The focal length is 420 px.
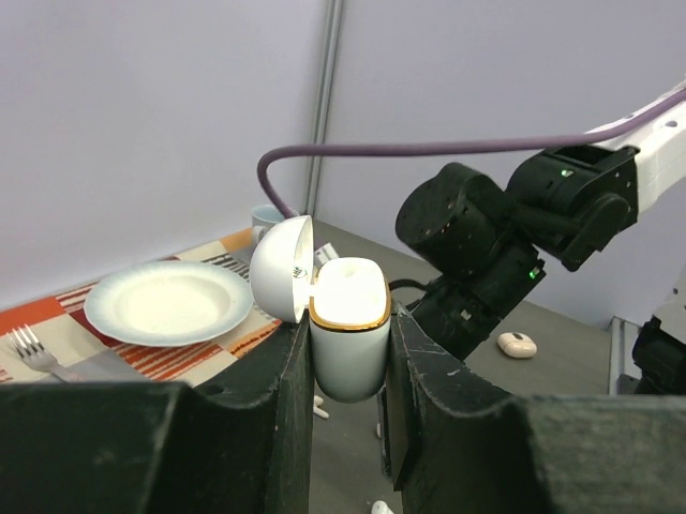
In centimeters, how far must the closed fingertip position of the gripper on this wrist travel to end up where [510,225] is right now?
18.8

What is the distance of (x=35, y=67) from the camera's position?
50.7cm

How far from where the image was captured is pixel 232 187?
85.8 centimetres

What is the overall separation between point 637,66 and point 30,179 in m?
0.926

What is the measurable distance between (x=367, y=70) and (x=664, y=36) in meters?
0.533

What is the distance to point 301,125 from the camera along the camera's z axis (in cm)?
97.5

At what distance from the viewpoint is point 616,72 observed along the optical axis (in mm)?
695

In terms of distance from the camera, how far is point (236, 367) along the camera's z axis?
0.089 m

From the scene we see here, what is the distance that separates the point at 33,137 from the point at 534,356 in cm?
76.3

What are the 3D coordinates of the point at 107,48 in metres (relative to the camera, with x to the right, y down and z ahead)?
(-0.330, -0.287, 0.568)

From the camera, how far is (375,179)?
0.983 m

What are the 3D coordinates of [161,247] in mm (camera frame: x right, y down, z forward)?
(-341, -18, 759)

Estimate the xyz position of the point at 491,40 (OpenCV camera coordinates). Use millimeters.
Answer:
(268, -408, 778)

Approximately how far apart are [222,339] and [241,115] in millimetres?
468

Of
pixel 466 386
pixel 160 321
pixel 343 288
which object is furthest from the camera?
pixel 160 321

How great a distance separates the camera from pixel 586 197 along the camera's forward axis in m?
0.286

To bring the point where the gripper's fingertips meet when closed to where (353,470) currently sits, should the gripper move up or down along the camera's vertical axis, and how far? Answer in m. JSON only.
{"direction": "down", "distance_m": 0.192}

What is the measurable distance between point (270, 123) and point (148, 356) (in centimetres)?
56.2

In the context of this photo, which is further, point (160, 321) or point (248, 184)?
point (248, 184)

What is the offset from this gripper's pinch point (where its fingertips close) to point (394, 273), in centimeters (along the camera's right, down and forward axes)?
(9.0, 1.2, 67.7)

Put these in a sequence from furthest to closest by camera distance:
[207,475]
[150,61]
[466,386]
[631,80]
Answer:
[631,80], [150,61], [466,386], [207,475]

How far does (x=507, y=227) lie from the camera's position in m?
0.293

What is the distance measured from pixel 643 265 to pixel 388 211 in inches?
20.36

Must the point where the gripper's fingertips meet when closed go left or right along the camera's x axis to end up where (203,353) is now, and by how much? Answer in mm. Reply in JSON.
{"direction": "left", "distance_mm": 183}

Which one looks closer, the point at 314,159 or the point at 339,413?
the point at 339,413

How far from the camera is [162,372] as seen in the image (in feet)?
1.589
